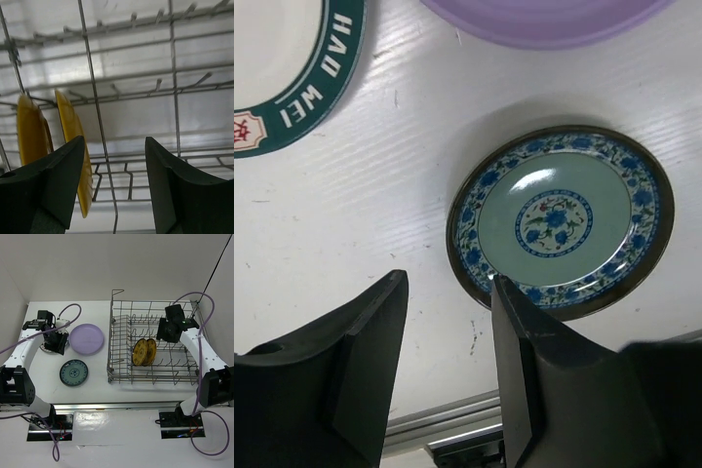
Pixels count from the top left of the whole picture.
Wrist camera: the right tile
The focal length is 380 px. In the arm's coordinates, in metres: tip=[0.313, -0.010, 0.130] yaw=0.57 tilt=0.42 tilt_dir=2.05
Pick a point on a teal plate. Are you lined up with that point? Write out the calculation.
Teal plate: at (560, 220)
Where the gripper would land: (446, 182)
Offset right in the image ≈ 0.076 m
Offset up in the image ≈ -0.025 m
Image right, in the arm's axes = (cos(yaw), sin(yaw)) = (cos(0.57), sin(0.57)) = (0.842, 0.540)
Image up, in the arm's axes = (-sin(yaw), cos(yaw)) = (-0.540, 0.842)
Move = offset right * image right + offset up * image up = 0.076 * (0.842, 0.540) + (-0.025) * (-0.540, 0.842) = (0.077, 0.020) m
New position = tip + move = (0.313, -0.010) + (0.077, 0.020) = (0.390, 0.010) m
Length of the move = sqrt(0.077^2 + 0.020^2) = 0.080 m
Lined up (within 0.02 m)? 0.080 >= 0.02, so no
